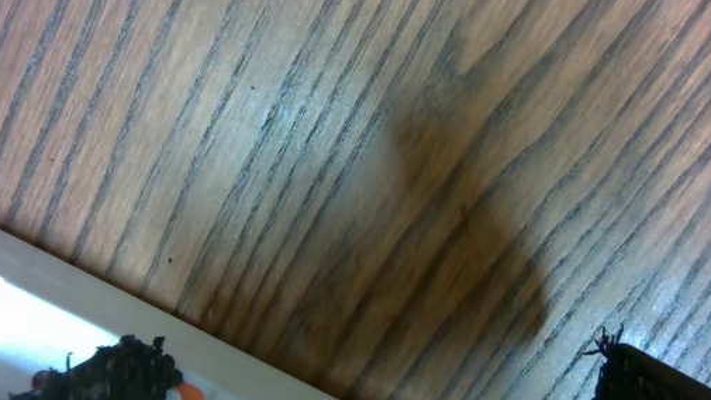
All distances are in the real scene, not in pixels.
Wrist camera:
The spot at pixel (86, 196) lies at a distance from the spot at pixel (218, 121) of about 4.0 cm.
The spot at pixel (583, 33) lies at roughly 10.2 cm from the camera.
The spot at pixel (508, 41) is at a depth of 10.5 cm.
